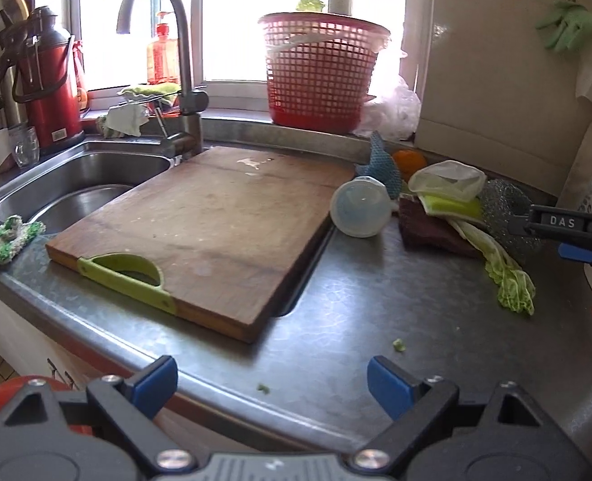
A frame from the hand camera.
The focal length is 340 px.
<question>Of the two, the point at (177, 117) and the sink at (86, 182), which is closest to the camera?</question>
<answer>the point at (177, 117)</answer>
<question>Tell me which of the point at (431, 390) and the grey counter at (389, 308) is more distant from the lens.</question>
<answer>the grey counter at (389, 308)</answer>
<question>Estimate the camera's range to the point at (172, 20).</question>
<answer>0.618 m</answer>
